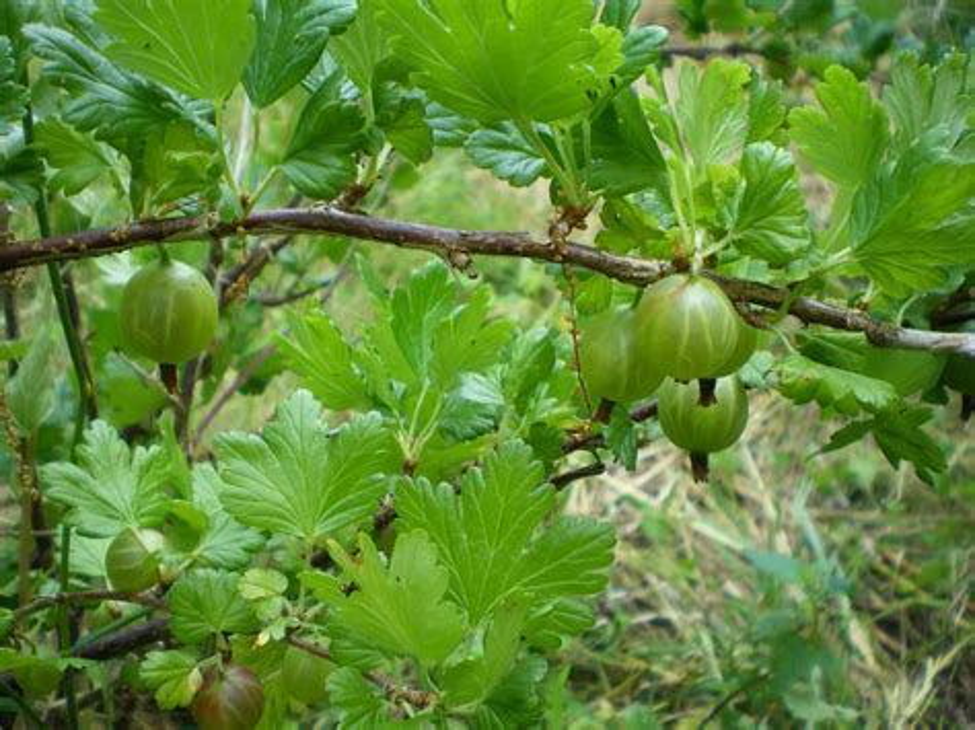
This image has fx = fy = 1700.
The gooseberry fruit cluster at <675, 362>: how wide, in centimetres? 2.9 cm
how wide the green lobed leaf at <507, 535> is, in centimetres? 3.8 cm
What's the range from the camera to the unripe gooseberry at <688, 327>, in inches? 10.9 in
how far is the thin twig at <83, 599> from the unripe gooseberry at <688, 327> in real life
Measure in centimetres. 15.0 cm
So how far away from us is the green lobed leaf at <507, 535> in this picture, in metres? 0.289 m
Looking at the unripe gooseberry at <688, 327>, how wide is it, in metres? 0.018 m
